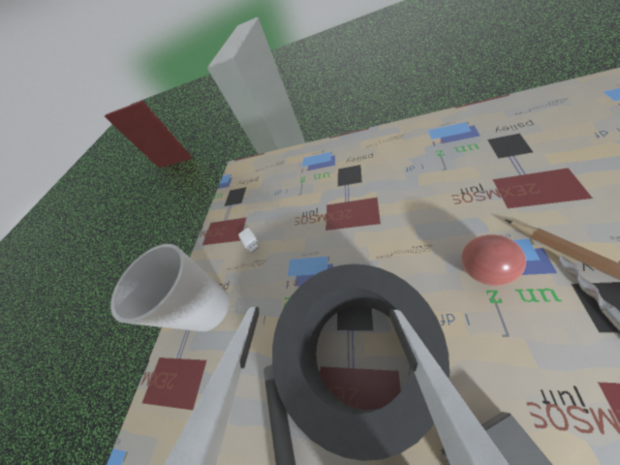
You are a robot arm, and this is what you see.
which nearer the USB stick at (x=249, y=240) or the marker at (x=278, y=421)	the marker
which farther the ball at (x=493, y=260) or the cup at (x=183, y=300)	the cup
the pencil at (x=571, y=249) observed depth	17.9 centimeters
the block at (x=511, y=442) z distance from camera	13.1 centimeters
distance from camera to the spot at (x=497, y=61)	183.2 centimeters
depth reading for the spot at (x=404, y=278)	21.5 centimeters
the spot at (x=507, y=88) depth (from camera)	163.1 centimeters
